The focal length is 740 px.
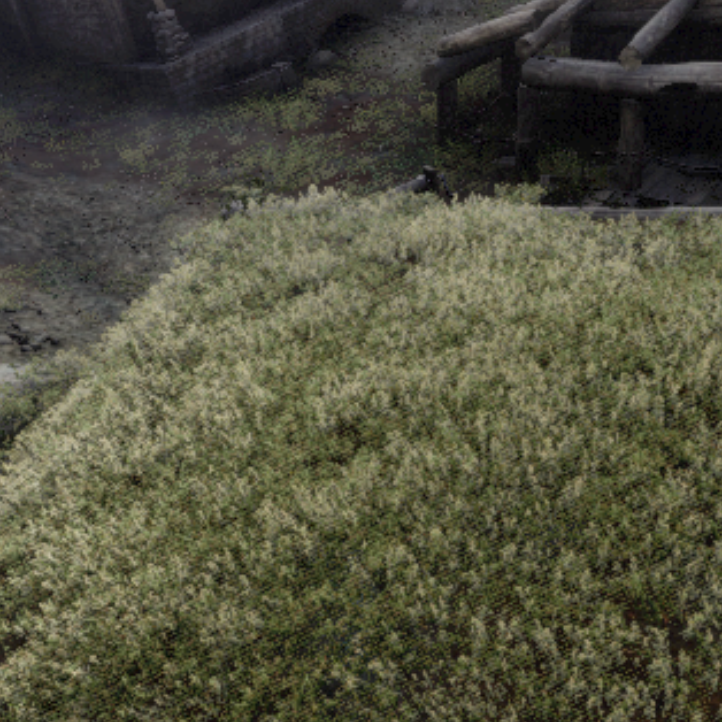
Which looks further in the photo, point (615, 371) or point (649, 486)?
point (615, 371)

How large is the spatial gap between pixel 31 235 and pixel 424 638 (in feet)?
43.6

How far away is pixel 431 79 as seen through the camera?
14.7m

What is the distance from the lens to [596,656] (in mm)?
3679

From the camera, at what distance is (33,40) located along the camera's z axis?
74.1 feet

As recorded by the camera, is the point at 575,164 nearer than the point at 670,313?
No

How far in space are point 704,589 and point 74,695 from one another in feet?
11.2

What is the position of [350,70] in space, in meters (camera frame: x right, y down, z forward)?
(-0.26, -8.23, 19.86)

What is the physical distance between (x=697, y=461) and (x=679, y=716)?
135 centimetres

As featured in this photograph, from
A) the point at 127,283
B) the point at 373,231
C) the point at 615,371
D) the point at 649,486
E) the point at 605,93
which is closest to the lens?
the point at 649,486

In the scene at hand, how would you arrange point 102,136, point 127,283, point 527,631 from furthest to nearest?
point 102,136 > point 127,283 > point 527,631

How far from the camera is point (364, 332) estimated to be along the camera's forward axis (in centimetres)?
568

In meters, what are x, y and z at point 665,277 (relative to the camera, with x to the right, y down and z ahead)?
(2.43, -0.68, 5.64)

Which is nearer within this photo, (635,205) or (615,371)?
(615,371)

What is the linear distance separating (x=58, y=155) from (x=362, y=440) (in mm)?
15514

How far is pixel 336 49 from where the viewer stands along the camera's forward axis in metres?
20.8

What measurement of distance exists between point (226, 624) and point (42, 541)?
185 centimetres

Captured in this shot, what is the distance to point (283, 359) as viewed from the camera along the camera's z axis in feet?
18.5

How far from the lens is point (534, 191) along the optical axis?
779cm

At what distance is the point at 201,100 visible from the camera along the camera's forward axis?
19.0 meters

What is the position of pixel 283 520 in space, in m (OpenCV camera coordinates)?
(-0.43, 0.90, 4.52)

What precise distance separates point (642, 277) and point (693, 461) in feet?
5.77

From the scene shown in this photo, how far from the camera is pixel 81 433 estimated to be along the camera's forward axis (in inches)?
222
